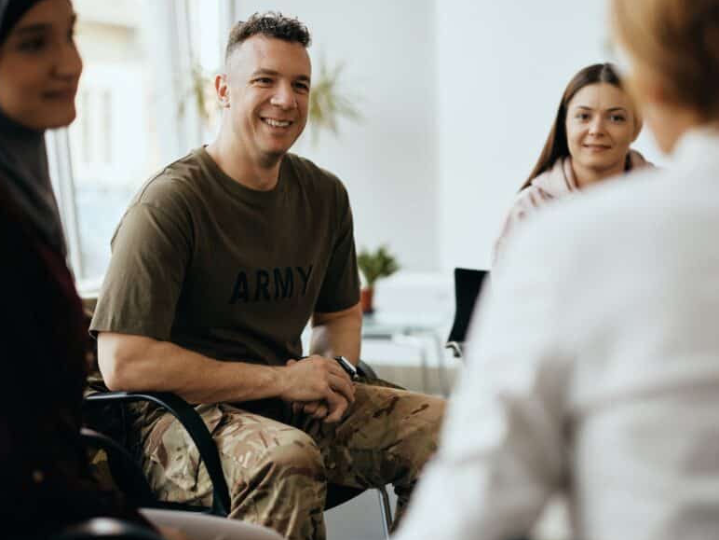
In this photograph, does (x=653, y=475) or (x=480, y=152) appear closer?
(x=653, y=475)

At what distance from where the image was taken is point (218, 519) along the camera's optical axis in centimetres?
167

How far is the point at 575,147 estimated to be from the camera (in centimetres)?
287

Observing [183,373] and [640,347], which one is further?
[183,373]

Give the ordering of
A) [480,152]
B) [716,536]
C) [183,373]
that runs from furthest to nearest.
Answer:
[480,152], [183,373], [716,536]

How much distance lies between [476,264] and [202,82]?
73.5 inches

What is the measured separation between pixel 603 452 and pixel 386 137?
459cm

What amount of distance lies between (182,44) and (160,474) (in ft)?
13.0

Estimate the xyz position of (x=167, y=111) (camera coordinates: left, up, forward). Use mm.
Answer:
(1141, 939, 5541)

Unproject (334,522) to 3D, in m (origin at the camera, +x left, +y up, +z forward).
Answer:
(0.09, -0.90, 3.33)

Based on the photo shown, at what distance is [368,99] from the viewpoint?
5.33 meters

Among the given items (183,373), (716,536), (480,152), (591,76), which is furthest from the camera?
(480,152)

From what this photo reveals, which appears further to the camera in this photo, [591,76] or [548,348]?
[591,76]

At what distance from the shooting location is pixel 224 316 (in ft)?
7.31

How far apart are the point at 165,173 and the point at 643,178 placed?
1.56 metres

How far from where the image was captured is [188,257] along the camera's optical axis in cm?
216

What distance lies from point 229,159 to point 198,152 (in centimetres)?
8

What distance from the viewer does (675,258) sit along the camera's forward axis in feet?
2.61

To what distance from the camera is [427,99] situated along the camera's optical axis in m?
5.21

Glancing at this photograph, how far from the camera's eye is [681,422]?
0.79 metres

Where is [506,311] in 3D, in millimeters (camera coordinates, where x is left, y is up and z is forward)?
(-131, -37, 836)

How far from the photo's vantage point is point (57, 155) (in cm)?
456

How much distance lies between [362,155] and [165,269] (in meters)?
3.41
